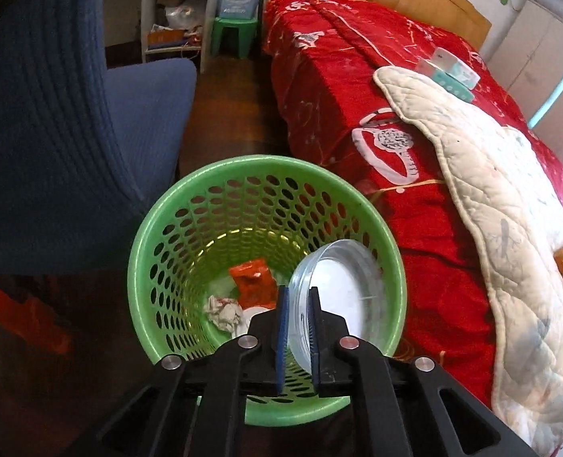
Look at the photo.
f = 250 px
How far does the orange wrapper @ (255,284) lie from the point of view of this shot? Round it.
39 centimetres
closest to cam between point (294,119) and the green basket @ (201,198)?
the green basket @ (201,198)
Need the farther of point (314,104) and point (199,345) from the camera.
point (314,104)
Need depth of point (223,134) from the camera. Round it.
93 centimetres
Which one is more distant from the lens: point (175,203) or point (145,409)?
point (175,203)
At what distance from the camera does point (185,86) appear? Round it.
36 centimetres
